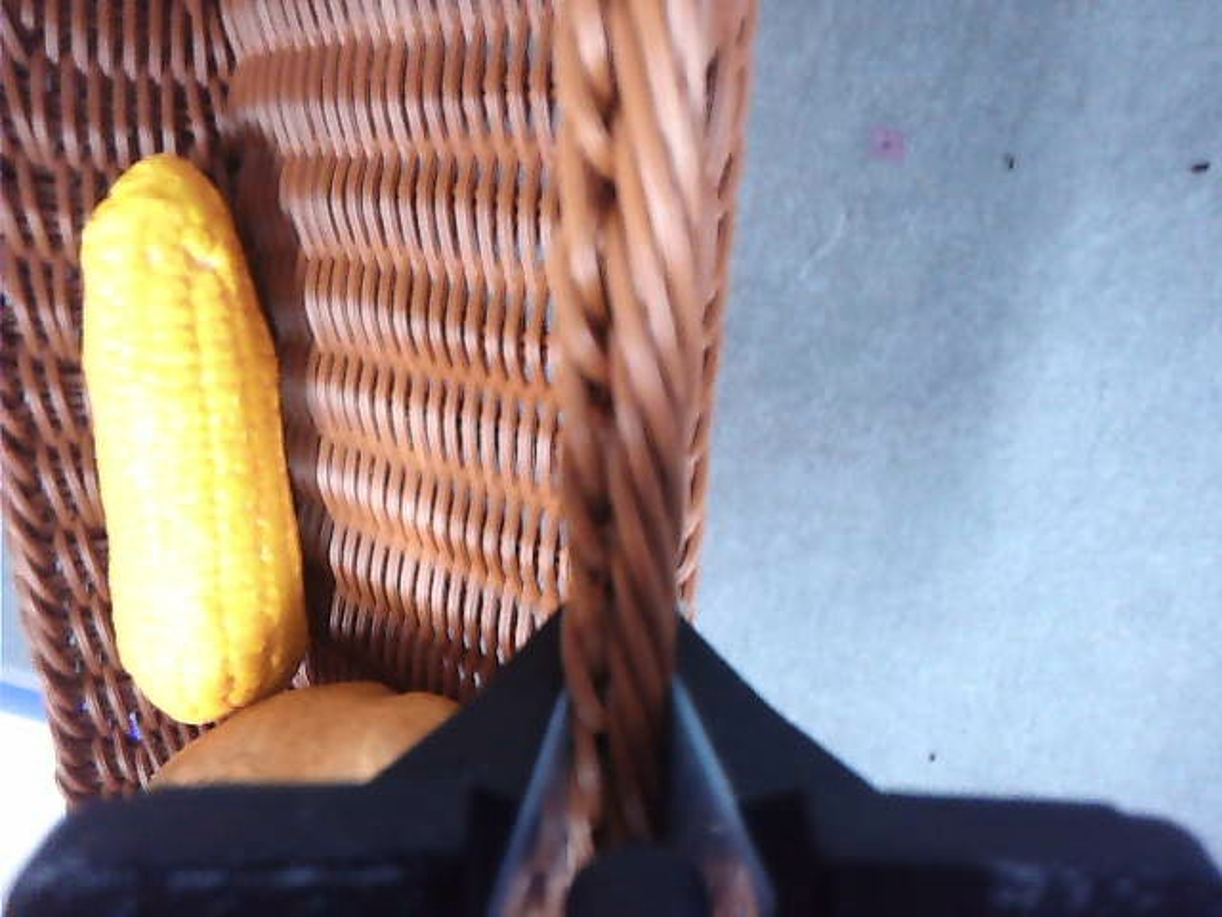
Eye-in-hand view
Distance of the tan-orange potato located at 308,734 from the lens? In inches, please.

7.5 in.

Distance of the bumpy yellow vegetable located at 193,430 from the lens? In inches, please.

7.9 in.

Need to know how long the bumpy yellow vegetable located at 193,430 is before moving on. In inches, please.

5.3 in.

